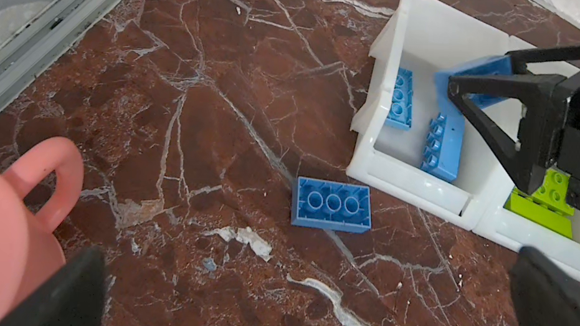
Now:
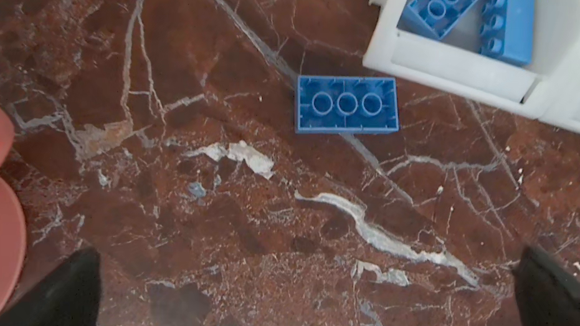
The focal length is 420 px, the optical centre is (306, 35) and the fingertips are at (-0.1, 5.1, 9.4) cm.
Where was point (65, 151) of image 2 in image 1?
[107, 220]
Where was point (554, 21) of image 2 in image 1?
[479, 152]
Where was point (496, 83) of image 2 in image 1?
[441, 198]
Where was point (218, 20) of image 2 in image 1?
[237, 128]
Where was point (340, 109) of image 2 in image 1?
[328, 207]
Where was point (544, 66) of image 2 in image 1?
[474, 187]
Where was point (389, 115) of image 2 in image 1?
[363, 216]
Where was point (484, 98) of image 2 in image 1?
[434, 210]
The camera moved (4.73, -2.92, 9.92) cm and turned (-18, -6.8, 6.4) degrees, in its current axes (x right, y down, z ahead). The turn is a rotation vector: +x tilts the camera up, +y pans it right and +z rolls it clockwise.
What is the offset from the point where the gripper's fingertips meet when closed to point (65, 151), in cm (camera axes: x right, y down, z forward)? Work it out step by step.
Match in image 1: (107, 220)
Lens distortion: small
Without the rotation = (107, 220) rotated by (18, 6.8, -6.4) degrees = (191, 88)
Parallax in x = 191 - 65 = 126 px
Pixels from centre = 191 - 306 = -115 px
Depth = (focal length · move right - pixels from centre · move ahead) / parallax = (420 · 4.73 - (-115) · 9.92) / 126 = (1986.6 - (-1140.8)) / 126 = 3127.4 / 126 = 24.8 cm
Right of the camera ≈ -14.3 cm
Down from the camera ≈ 6.4 cm
Offset = (right, down, depth) - fingertips = (-14.3, 6.4, 24.8) - (-0.1, 5.1, 9.4) = (-14.2, 1.3, 15.4) cm
Between the fingers? no
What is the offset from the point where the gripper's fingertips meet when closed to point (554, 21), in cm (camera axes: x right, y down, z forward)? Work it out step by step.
Match in image 1: (479, 152)
Lens distortion: small, but non-square pixels can throw off triangulation
Depth ≈ 26.7 cm
Right of the camera = (x - centre x) · depth / focal length = (554 - 306) · 26.7 / 420 = 15.8 cm
Down from the camera = (y - centre y) · depth / focal length = (21 - 35) · 26.7 / 420 = -0.9 cm
Offset = (right, down, depth) - fingertips = (15.8, -0.9, 26.7) - (-0.1, 5.1, 9.4) = (15.9, -6.0, 17.3) cm
Between the fingers? no
